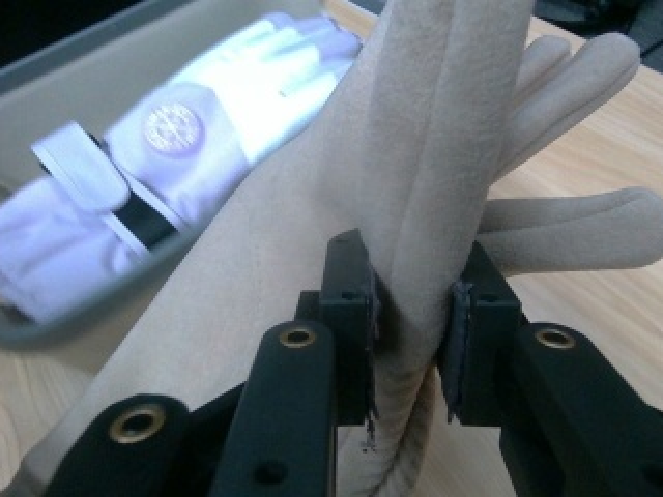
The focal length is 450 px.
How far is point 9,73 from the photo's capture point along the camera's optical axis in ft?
0.91

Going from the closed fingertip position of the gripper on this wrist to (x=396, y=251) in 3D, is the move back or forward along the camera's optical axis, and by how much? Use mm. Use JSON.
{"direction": "back", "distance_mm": 27}

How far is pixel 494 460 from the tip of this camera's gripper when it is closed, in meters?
0.14

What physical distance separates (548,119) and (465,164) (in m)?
0.05

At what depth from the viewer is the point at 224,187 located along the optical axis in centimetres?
22.9

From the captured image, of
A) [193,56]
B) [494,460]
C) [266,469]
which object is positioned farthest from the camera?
[193,56]

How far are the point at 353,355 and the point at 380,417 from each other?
0.03m

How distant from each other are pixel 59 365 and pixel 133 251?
0.332ft

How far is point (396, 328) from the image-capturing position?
88 millimetres

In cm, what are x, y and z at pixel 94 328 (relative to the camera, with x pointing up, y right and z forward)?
(-3.3, -9.7, 18.9)

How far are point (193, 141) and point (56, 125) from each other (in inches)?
5.49

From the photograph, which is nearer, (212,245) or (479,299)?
(479,299)

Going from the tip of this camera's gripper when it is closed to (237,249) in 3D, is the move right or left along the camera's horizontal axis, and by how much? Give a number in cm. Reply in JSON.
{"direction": "left", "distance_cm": 4.3}

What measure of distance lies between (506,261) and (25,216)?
0.743 feet

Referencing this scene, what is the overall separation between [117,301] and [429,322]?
0.15 m

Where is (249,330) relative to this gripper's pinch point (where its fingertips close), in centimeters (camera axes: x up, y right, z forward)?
(-1.6, -3.7, 1.1)

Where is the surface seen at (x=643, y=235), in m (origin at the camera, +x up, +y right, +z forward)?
(0.003, 0.068, 0.094)

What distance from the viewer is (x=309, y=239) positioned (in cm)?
13.0

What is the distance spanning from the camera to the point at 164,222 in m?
0.22

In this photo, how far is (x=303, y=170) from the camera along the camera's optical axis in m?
0.14

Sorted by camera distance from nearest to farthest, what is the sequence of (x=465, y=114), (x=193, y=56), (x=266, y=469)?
(x=266, y=469)
(x=465, y=114)
(x=193, y=56)

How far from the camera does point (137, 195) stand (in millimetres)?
220

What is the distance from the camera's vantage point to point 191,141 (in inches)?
8.90

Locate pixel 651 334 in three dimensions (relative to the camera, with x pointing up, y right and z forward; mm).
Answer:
(-45, 166, 223)

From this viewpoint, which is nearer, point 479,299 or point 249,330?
point 479,299

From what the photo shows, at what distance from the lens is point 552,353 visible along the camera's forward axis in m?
0.06

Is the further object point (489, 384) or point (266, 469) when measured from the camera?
point (489, 384)
